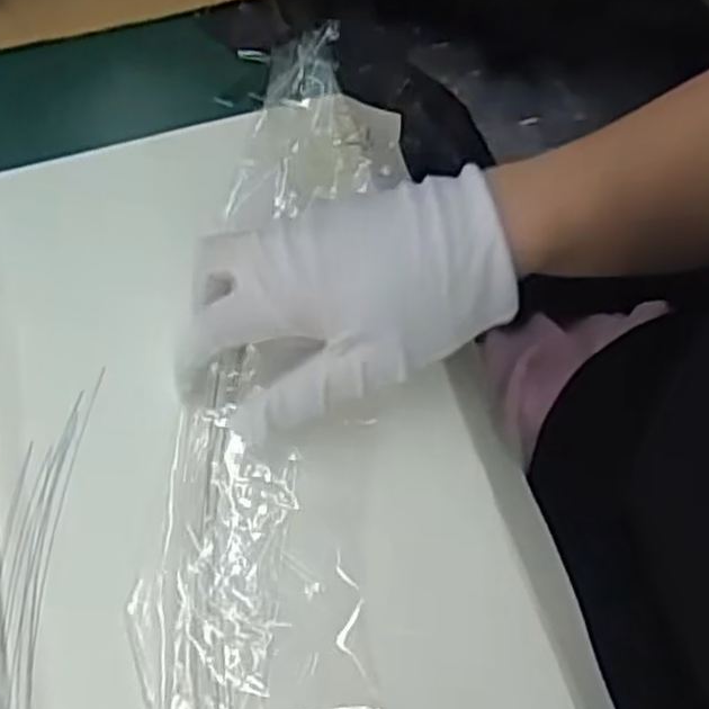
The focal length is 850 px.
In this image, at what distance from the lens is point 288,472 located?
379 millimetres

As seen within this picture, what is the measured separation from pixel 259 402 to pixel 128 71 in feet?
0.779

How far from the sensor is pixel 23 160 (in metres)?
0.456

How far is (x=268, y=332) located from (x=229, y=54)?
215 mm

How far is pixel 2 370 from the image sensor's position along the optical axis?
39.3 centimetres

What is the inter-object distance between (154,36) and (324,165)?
0.146 m

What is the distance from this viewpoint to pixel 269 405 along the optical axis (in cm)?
36.2

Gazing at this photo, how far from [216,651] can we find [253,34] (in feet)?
1.136

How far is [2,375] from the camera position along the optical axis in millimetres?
392

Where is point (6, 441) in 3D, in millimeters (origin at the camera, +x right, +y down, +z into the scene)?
(-161, 40, 378)

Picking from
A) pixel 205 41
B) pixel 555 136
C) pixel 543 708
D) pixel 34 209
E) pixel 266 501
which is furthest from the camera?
pixel 555 136

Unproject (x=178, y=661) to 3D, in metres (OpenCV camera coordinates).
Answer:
(-0.073, 0.127, 0.339)

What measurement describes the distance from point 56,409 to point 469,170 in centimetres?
21.8

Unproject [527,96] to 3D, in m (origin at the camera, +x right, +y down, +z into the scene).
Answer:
(0.149, -0.225, 0.784)

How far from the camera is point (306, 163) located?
1.441 ft

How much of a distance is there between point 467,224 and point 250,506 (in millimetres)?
152

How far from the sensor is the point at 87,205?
430 mm

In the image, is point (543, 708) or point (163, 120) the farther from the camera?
point (163, 120)

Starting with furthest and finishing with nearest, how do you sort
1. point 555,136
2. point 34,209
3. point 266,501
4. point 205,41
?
point 555,136 → point 205,41 → point 34,209 → point 266,501

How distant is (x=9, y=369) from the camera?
0.395 meters

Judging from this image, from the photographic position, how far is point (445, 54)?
0.771 m

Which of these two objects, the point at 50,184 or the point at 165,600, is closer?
the point at 165,600

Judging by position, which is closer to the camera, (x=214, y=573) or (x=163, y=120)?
(x=214, y=573)
